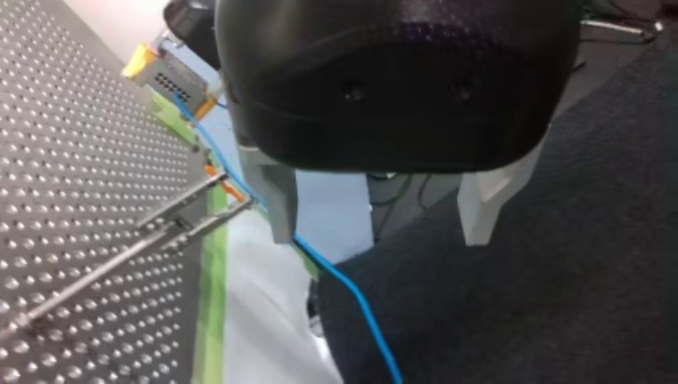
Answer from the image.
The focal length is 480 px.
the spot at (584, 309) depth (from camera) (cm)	73.0
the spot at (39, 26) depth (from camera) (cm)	51.9
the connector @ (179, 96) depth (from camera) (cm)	36.6
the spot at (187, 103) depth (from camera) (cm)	36.9
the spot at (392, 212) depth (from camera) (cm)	125.1
